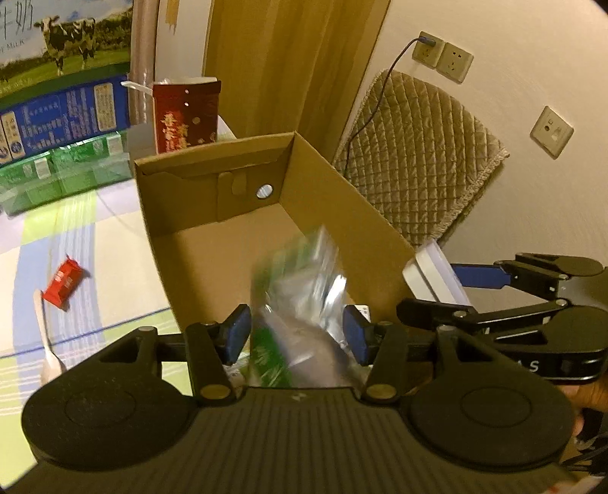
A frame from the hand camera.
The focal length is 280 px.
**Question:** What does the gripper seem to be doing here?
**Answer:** It seems to be putting a plastic-wrapped item into an open cardboard box or taking it out.

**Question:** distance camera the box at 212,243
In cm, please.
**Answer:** 36.4 cm.

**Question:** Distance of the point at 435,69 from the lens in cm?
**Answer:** 56.2 cm.

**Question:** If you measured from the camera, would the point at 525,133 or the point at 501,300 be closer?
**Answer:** The point at 525,133.

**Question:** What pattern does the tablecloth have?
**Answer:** A pastel plaid of checks and stripes

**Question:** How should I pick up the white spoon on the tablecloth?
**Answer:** Grip it gently by its thin handle and lift it straight up.

